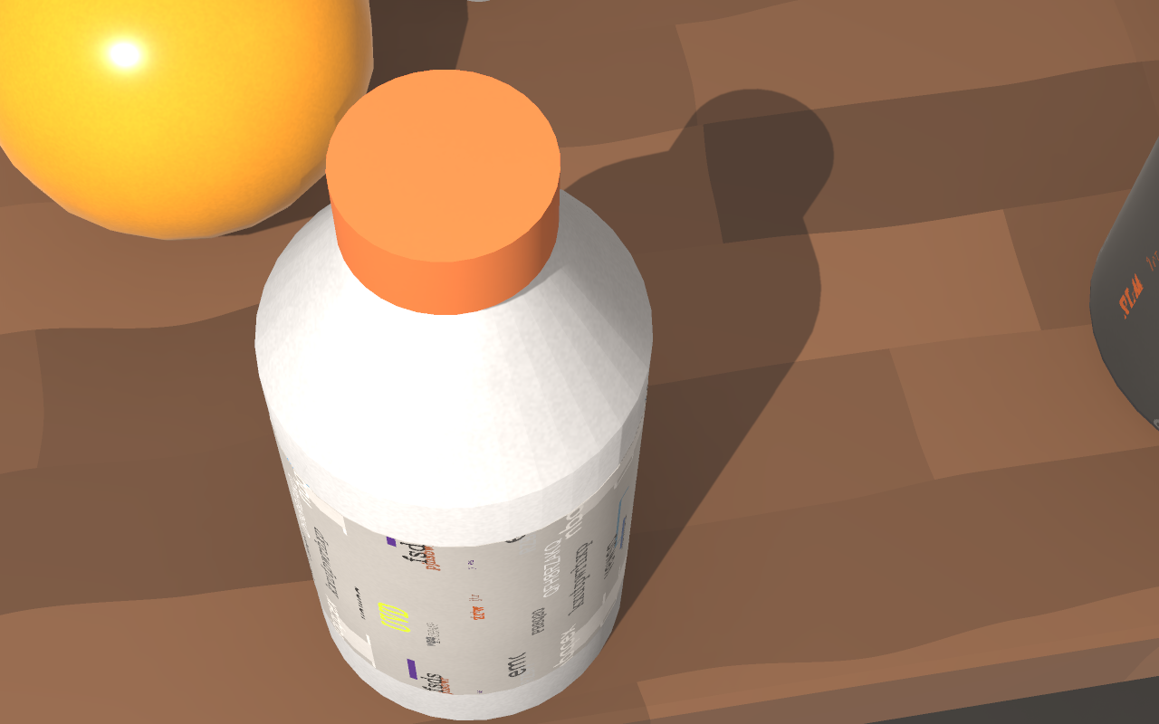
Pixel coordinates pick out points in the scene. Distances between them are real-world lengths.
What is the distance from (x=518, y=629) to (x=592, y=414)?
0.059m

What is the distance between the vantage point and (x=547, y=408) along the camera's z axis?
0.827ft

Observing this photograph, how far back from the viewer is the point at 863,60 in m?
0.417

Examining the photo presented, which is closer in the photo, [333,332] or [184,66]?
[333,332]

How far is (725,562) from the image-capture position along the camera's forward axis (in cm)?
35.6

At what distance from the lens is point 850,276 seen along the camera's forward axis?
389mm

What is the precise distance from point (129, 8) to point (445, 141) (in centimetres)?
12.0

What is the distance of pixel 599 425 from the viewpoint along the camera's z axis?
0.851ft

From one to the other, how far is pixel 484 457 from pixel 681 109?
175 mm

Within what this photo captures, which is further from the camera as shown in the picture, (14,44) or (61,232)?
(61,232)

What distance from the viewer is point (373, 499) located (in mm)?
258

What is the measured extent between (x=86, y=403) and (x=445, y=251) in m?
0.167

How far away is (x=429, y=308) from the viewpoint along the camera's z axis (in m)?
0.236

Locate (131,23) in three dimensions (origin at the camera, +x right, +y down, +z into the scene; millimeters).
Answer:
(-81, -61, 330)

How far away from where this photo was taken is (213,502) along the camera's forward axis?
1.180 feet

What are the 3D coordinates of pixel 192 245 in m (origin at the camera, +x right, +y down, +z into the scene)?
(-0.083, -0.025, 0.388)

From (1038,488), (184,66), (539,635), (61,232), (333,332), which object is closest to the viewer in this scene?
(333,332)

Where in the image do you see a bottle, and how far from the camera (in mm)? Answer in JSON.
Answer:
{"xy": [458, 399], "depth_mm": 247}
